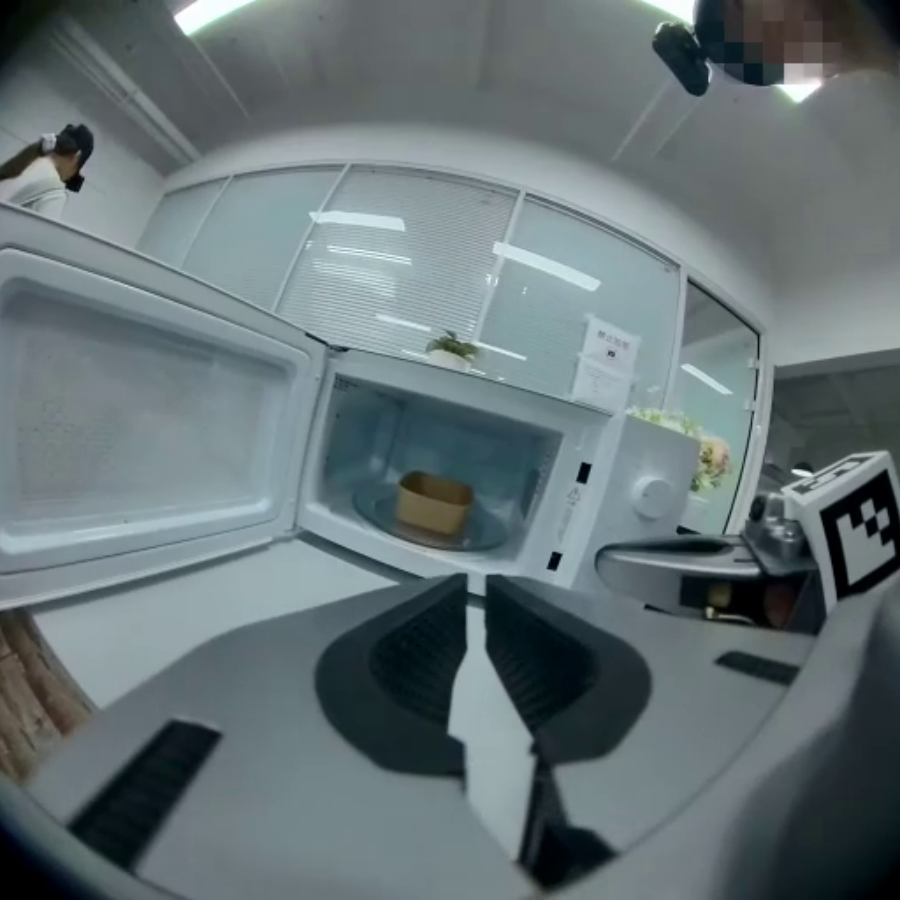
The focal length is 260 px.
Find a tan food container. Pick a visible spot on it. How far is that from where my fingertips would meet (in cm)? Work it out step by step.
Where the fingertips would meet: at (489, 570), depth ≈ 11.0 cm
Tan food container: at (429, 501), depth ≈ 34.5 cm
Forward = object depth - fingertip depth = 34.5 - 11.0 = 23.5 cm
Right of the fingertips ≈ -6.2 cm
Down from the fingertips ≈ 1.7 cm
Straight-line distance = sqrt(forward^2 + right^2 + down^2) = sqrt(23.5^2 + (-6.2)^2 + 1.7^2) = 24.4 cm
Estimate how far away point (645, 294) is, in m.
1.252
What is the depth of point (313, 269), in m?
1.135
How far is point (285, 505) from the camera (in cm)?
27.8
